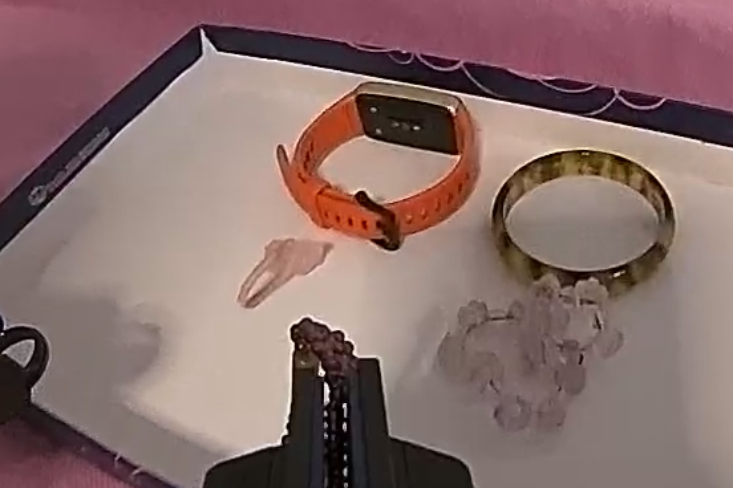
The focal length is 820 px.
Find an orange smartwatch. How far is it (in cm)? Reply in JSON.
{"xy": [392, 114], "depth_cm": 30.4}
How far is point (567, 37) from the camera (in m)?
0.33
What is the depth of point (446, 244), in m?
0.27
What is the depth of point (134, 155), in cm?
33.2
